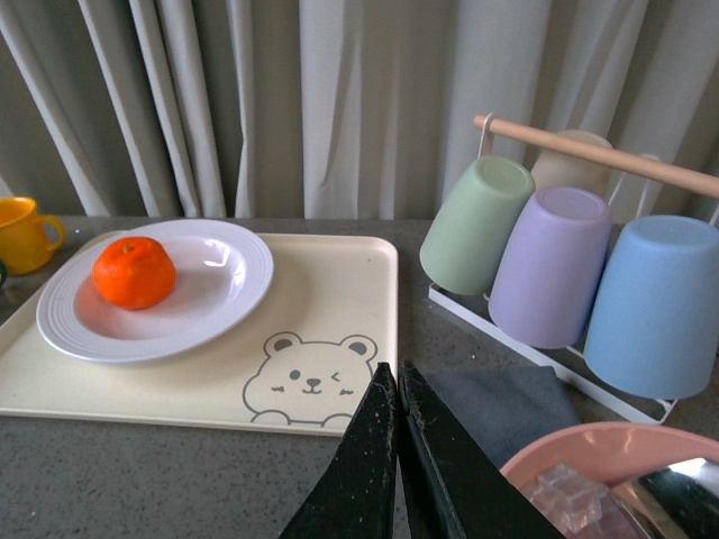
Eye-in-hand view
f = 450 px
> Could a parallel gripper set to 0.2 m close around the round bright orange mandarin? Answer yes or no.
yes
> Can you estimate how far the tray near (320,330) is from the round bright orange mandarin near (133,272)?
0.186 m
